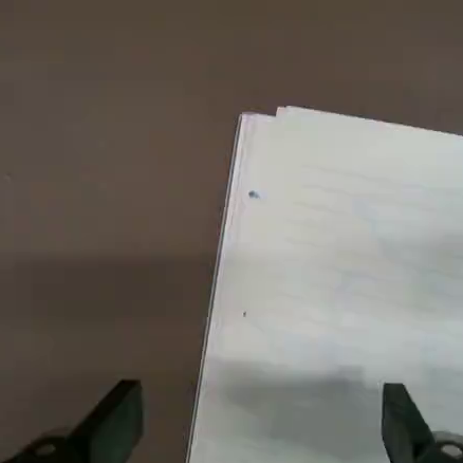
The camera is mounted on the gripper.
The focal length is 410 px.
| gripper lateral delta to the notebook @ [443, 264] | Right by 7.5 centimeters. |
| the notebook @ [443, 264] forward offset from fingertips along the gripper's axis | 2.5 centimeters. |
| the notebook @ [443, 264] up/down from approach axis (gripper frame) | Up by 4.4 centimeters. |
